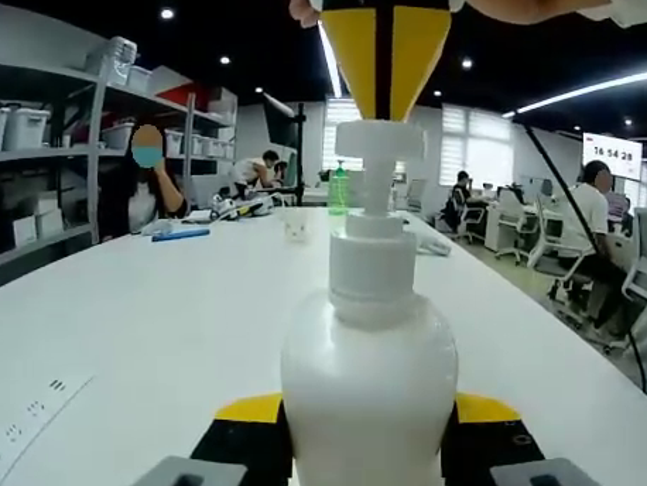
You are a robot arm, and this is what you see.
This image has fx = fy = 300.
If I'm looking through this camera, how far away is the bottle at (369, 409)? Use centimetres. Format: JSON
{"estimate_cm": 7.3}
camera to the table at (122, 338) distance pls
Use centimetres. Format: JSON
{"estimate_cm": 30.1}
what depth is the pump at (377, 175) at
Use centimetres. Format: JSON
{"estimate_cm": 8.3}
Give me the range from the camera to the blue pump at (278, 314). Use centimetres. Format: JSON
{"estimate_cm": null}
